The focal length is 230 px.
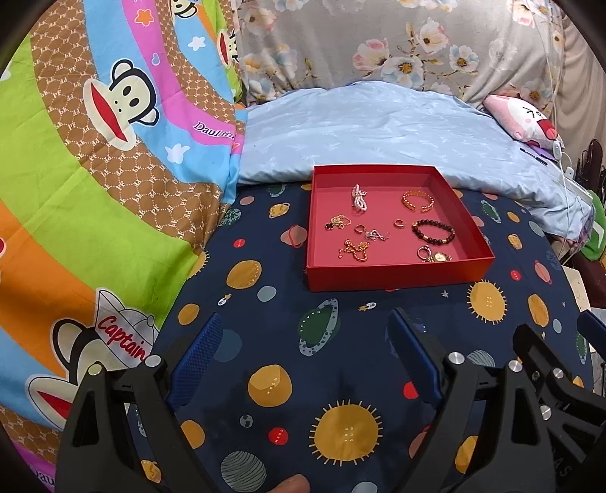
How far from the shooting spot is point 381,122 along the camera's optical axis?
0.613 meters

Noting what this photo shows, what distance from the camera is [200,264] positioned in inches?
13.42

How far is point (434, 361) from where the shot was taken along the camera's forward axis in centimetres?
6.8

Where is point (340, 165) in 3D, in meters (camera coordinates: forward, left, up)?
(0.405, -0.068, 0.147)

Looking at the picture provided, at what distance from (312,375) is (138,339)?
22.8 cm

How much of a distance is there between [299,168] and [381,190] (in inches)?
6.45

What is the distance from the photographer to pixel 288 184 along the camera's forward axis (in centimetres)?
47.4

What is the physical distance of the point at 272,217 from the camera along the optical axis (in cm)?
39.8

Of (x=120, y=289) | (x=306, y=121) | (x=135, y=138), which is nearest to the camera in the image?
(x=120, y=289)

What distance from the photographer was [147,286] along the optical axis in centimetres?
25.0

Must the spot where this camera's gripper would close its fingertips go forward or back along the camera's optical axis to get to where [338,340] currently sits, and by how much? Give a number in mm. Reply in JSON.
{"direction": "forward", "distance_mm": 105}

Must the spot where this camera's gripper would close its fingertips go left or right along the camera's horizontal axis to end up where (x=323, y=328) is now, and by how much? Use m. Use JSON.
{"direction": "right", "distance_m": 0.022}

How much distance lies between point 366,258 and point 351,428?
0.212 meters

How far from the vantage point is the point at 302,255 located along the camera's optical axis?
1.071 ft

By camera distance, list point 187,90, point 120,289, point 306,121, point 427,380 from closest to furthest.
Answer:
point 427,380 < point 120,289 < point 187,90 < point 306,121

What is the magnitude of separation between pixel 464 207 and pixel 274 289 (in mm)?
303

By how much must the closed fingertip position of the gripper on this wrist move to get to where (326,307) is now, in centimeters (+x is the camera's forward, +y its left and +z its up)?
(13.4, -2.7, -3.6)

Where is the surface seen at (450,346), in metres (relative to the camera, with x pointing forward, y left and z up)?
(0.205, -0.164, -0.112)

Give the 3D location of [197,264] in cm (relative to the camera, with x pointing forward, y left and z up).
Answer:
(34.2, 16.7, -2.9)

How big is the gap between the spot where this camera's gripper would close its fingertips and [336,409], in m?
0.135

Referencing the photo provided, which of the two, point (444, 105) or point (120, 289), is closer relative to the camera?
point (120, 289)

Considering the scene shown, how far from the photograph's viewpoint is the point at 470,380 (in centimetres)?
5.4

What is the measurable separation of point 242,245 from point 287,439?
0.278 m

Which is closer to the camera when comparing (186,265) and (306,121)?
(186,265)

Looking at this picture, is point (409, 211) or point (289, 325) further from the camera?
point (409, 211)

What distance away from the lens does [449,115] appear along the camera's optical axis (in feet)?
2.334

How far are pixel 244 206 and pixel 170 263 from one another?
0.191 metres
